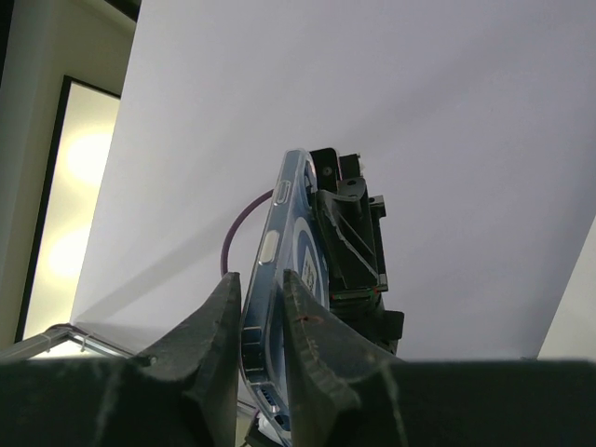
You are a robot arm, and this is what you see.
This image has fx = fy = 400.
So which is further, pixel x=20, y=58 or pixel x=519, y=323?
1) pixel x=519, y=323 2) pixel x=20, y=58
2
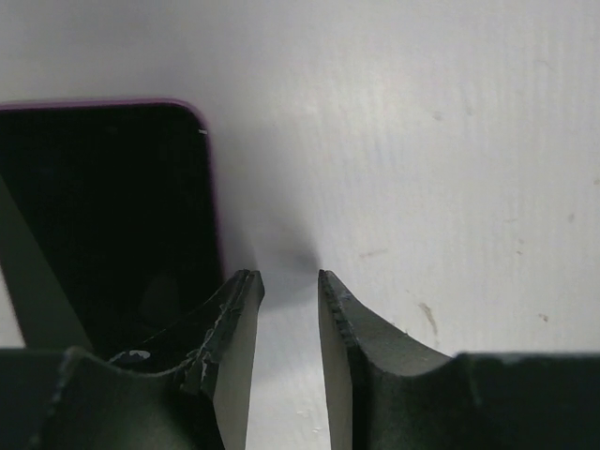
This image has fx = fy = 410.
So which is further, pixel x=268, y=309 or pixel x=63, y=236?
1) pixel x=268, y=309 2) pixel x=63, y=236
1
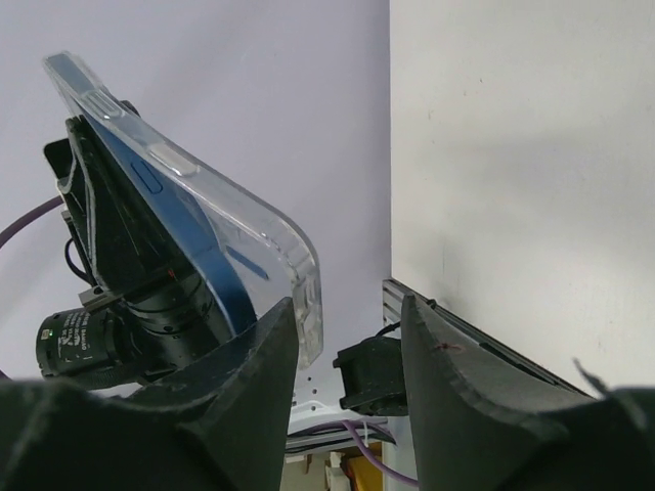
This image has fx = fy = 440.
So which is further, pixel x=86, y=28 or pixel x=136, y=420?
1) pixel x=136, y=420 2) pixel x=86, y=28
2
